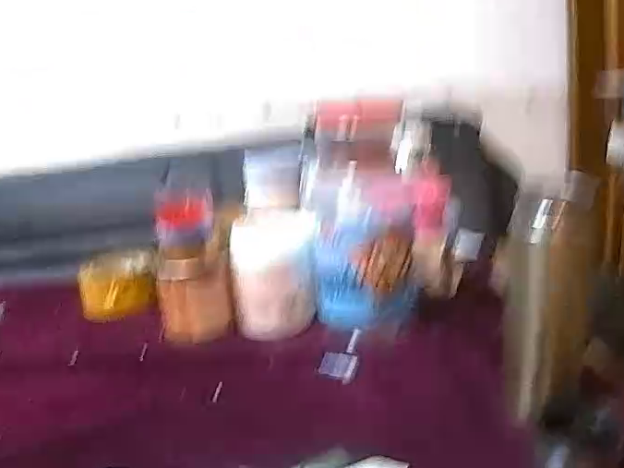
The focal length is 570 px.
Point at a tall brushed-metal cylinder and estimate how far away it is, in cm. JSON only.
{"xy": [552, 232], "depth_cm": 36.4}
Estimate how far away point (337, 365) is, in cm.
51.6
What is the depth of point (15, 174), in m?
1.488
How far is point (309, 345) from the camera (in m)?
0.556
